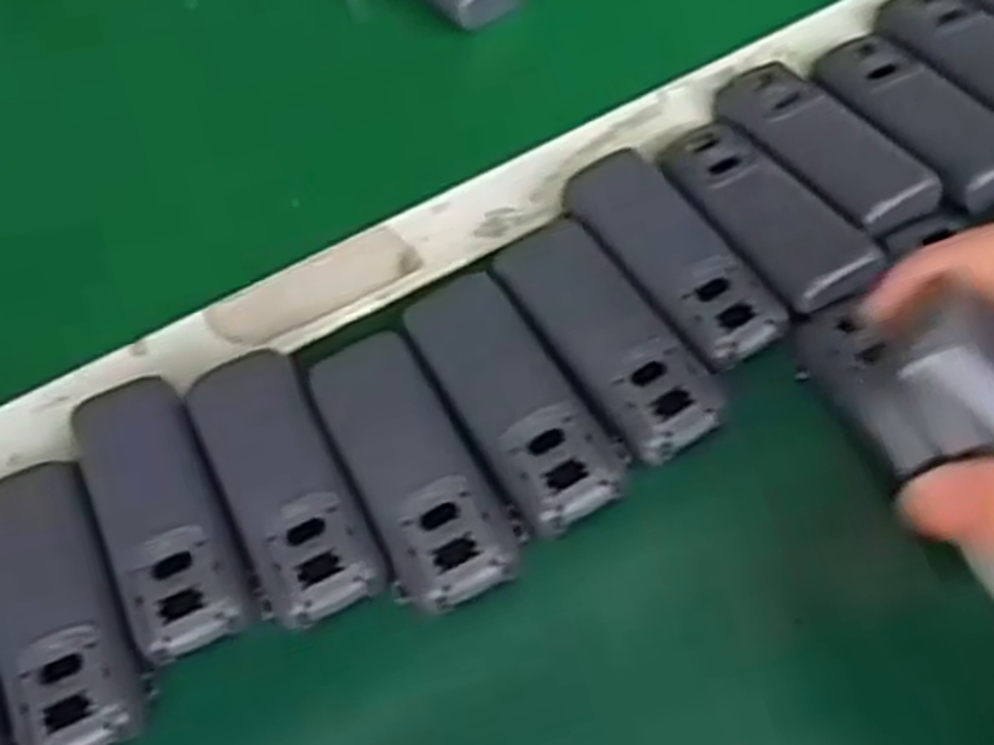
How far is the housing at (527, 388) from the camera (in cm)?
43.8
